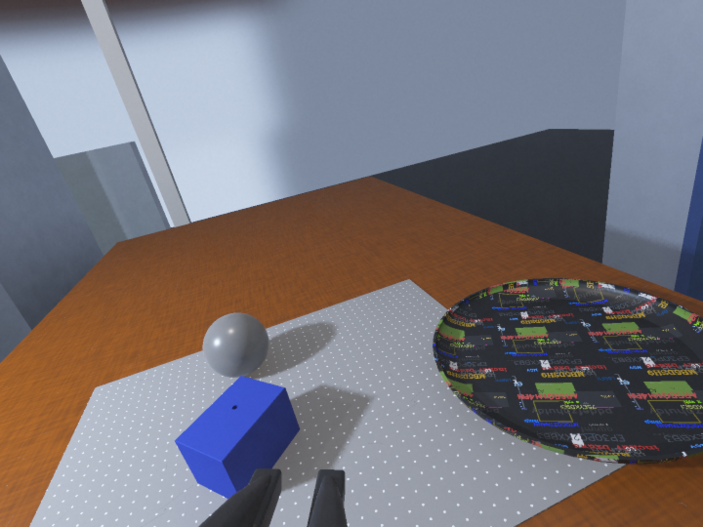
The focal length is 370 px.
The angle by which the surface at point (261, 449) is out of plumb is 0°.
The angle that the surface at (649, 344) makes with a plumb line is 90°.
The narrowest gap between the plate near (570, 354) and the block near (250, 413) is 127 mm.
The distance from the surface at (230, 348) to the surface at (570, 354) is 310 mm.
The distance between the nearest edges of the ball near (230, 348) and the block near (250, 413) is 41 mm.
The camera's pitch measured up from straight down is 66°.
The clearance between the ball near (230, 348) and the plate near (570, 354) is 169 mm.
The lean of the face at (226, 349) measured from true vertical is 27°.
